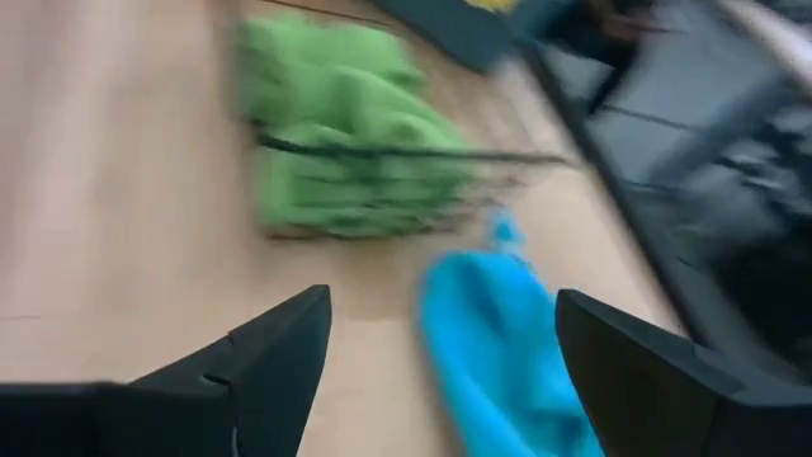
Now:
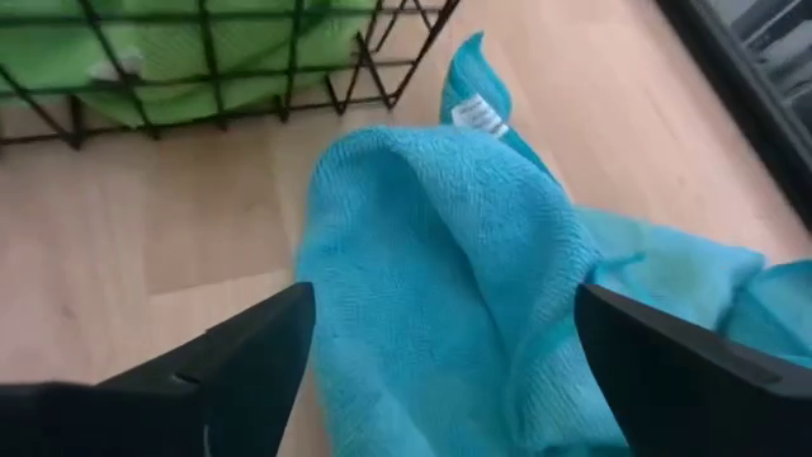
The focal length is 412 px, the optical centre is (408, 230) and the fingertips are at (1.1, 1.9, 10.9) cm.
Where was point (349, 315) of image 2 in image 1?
[450, 342]
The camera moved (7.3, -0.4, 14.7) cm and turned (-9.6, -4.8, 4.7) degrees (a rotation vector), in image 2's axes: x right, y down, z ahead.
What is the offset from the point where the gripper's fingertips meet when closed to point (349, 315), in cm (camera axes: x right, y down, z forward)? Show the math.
Match in image 1: (450, 342)
Lens distortion: small
Without the rotation = (450, 342) rotated by (9.6, 4.8, -4.7) degrees = (490, 266)
Disparity in x = 490 - 349 = 141 px
Pixels from centre = 490 - 408 = 82 px
Depth = (focal length * move right - pixels from centre * move ahead) / disparity = (412 * 7.3 - 82 * 14.7) / 141 = (3007.6 - 1205.4) / 141 = 1802.2 / 141 = 12.8 cm
Right of the camera = (x - centre x) * depth / focal length = (349 - 408) * 12.8 / 412 = -1.8 cm
Down from the camera = (y - centre y) * depth / focal length = (315 - 230) * 12.8 / 412 = 2.6 cm
From the fingertips = (right, down, depth) - fingertips = (-1.8, 2.6, 12.8) - (1.1, 1.9, 10.9) = (-2.9, 0.7, 1.9) cm
Is that point where the fingertips would close? maybe
